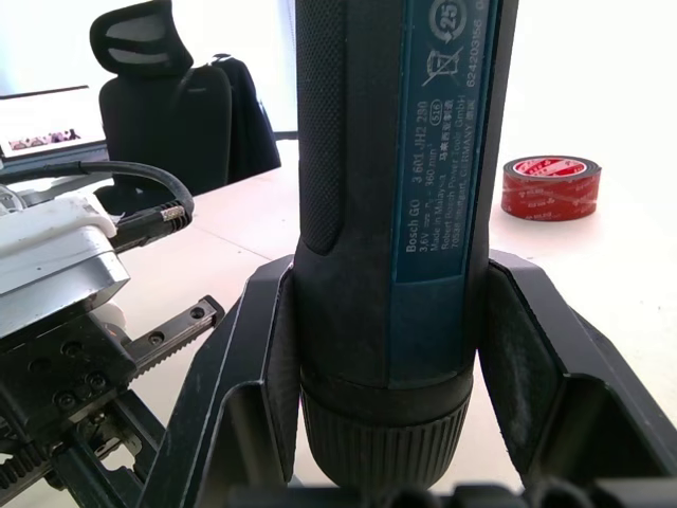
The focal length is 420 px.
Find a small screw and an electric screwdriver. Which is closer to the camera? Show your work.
Small screw: pixel (65, 399), depth ≈ 12.1 cm
Electric screwdriver: pixel (403, 78), depth ≈ 6.0 cm
Comparison: 6.0 < 12.1
Answer: electric screwdriver
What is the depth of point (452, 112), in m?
0.062
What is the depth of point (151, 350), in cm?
14.9
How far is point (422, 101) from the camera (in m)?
0.061
